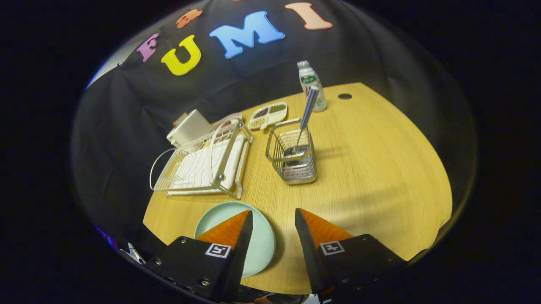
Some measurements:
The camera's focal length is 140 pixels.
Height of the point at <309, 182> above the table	0 centimeters
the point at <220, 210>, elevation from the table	2 centimeters
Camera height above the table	25 centimeters
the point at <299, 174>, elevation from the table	3 centimeters
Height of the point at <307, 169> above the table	3 centimeters
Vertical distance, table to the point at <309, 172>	3 centimeters
